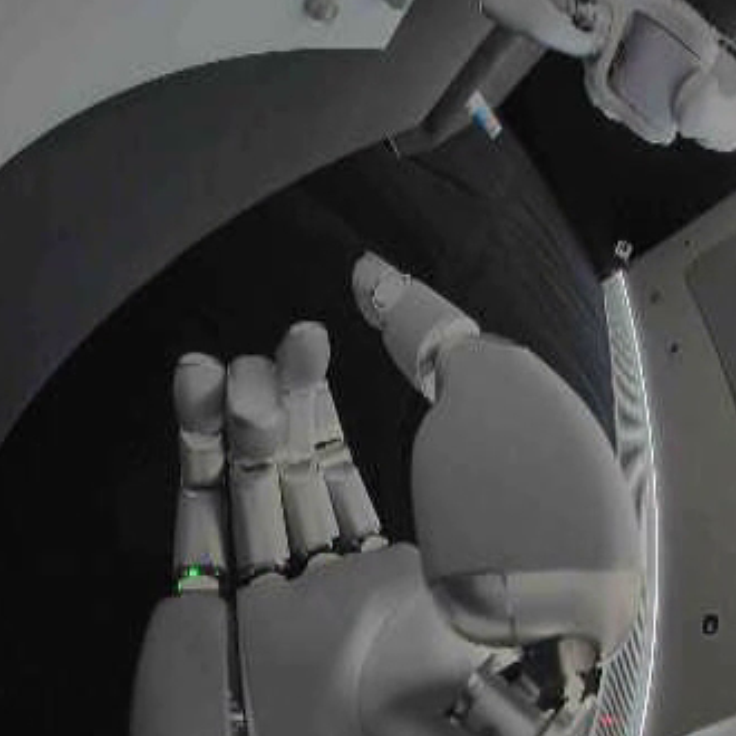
Compute the depth of the surface at (170, 172) in camera coordinates. A rough figure will do.
8 in, roughly.
Find the distance between the surface at (239, 184) and the camera. A rough figure will do.
Around 12 in.
Find which of the surface at (230, 101) and the surface at (264, 99) lies farther from the camera.
the surface at (264, 99)
Does the surface at (226, 130) fall at a range of less than 4 in from the camera?
No.
